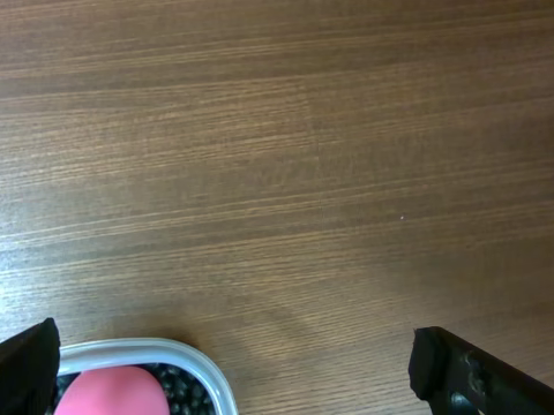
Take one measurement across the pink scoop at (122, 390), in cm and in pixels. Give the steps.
Real size ≈ 5.2 cm
Edge pixels: (67, 390), (162, 390)
Size in the image = 162 - 67 = 95 px
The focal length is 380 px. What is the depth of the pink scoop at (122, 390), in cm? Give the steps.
Depth = focal length × real size / size in the image = 380 × 5.2 / 95 = 20.8 cm
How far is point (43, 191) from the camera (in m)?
0.273
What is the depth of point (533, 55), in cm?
28.9
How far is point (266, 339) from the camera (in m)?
0.269
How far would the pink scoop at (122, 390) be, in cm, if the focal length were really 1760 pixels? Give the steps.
Depth = focal length × real size / size in the image = 1760 × 5.2 / 95 = 96.3 cm
